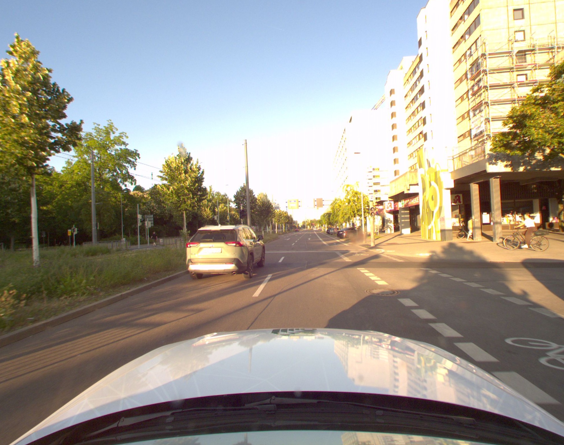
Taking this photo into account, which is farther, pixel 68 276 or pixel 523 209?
pixel 523 209

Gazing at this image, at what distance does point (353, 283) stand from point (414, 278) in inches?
71.7

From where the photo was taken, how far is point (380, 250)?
17898 millimetres

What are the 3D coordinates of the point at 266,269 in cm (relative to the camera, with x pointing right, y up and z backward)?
(-56, -173, -1036)

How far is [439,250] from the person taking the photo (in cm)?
1511

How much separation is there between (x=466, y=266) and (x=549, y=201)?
2626cm

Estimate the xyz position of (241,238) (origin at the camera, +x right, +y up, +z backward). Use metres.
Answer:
(-1.18, -0.47, -8.06)

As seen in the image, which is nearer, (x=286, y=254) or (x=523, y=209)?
(x=286, y=254)

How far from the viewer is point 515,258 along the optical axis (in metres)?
11.3

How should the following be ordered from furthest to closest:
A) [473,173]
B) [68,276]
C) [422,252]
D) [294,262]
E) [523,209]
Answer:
[523,209]
[473,173]
[422,252]
[294,262]
[68,276]

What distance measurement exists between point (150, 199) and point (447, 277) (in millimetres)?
61553

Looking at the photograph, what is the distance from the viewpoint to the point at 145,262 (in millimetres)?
9446

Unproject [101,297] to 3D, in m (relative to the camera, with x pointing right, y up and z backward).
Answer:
(-3.84, -1.59, -6.00)

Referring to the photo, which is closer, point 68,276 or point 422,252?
point 68,276

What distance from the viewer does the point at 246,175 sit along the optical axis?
2610 cm

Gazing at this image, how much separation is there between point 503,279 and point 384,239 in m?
21.2

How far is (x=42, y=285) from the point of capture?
21.4ft

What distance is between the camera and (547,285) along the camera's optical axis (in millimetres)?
6094

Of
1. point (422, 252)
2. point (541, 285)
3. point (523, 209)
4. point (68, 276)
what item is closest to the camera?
point (541, 285)

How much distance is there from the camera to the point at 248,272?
8256 mm

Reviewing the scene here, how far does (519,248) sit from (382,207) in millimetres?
29817

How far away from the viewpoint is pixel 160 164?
15103mm

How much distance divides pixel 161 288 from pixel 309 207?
49355 millimetres
